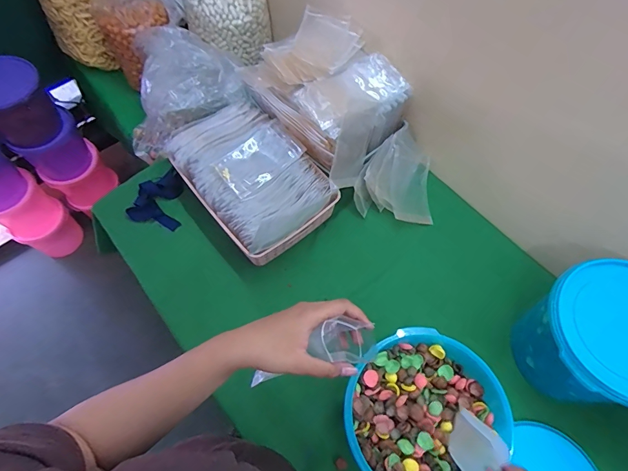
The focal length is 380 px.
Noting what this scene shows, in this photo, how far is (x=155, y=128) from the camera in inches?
36.89

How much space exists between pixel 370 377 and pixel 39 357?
150.9 cm

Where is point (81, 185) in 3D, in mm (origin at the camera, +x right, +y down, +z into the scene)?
(-848, -182, 1380)

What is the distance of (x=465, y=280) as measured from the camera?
2.444 feet

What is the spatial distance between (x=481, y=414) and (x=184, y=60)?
930 millimetres

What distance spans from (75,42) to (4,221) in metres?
0.705

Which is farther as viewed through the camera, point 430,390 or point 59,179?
point 59,179

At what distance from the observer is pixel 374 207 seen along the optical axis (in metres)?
0.824

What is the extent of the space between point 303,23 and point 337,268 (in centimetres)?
50.4

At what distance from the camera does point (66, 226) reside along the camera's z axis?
150.3cm

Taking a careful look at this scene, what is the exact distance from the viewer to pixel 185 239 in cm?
80.2

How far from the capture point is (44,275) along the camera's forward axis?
1549 millimetres

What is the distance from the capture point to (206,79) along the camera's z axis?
3.020 ft

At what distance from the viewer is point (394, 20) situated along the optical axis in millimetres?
786

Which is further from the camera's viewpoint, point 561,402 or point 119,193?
point 119,193

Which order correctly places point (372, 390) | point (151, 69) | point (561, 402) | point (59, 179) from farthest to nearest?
point (59, 179) > point (151, 69) > point (561, 402) > point (372, 390)

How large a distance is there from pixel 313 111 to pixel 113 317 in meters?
1.307

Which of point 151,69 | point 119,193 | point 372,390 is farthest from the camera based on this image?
point 151,69

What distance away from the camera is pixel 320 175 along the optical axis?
0.768 m

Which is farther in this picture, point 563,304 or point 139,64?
point 139,64

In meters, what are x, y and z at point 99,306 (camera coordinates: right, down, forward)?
(-0.880, 0.289, 1.552)

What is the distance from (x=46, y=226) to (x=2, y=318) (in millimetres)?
425

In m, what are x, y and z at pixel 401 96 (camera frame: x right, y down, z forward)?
(0.174, -0.278, 0.757)
